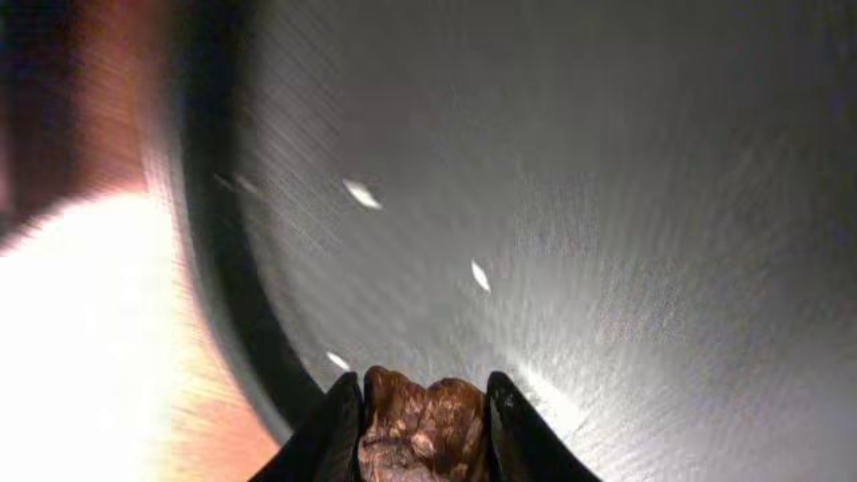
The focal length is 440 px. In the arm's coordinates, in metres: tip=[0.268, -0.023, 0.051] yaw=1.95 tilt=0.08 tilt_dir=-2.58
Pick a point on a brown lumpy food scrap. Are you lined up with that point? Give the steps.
Brown lumpy food scrap: at (426, 433)
Going straight down, the gripper lands at: (424, 396)
Offset right in the image ≈ 0.000 m
Offset up in the image ≈ 0.003 m
Image right, in the arm's axes = (cos(yaw), sin(yaw)) = (cos(1.95), sin(1.95)) = (-0.370, 0.929)
Image up, in the arm's axes = (-sin(yaw), cos(yaw)) = (-0.929, -0.370)
Move = offset right × image right + offset up × image up = 0.000 × (-0.370, 0.929) + 0.003 × (-0.929, -0.370) = (-0.003, -0.001) m
Goal = tip + move = (0.268, -0.023) + (-0.003, -0.001) = (0.265, -0.024) m
Distance to move = √((-0.003)² + (-0.001)²) = 0.003 m
Lined up (within 0.02 m)? 0.003 < 0.02, so yes
